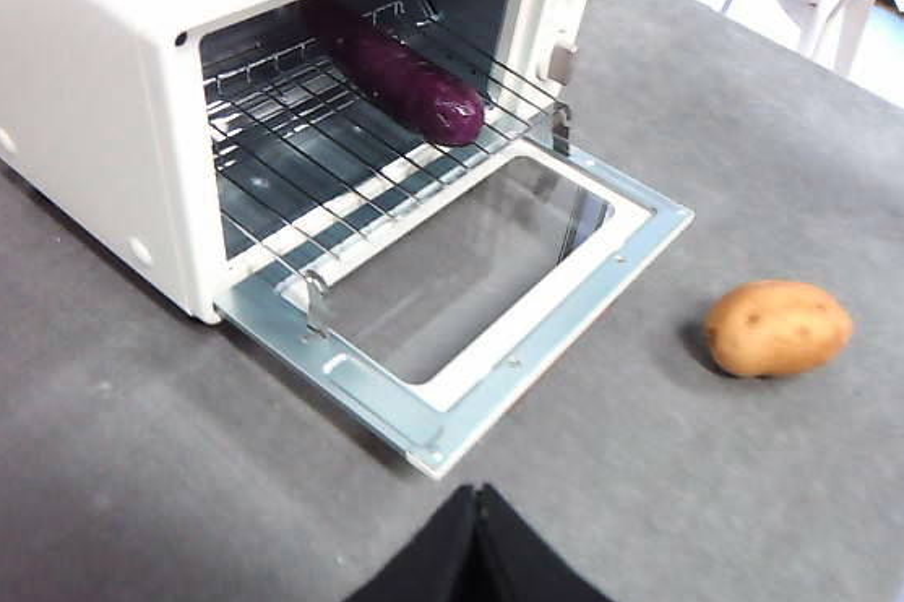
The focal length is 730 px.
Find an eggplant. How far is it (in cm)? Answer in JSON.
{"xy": [400, 77], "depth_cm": 49.9}
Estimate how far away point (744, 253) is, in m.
0.579
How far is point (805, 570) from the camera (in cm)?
41.5
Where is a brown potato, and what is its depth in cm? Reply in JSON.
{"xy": [776, 328], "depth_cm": 46.1}
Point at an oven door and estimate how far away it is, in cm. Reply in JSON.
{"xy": [479, 279], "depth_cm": 51.3}
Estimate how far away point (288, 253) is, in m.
0.438
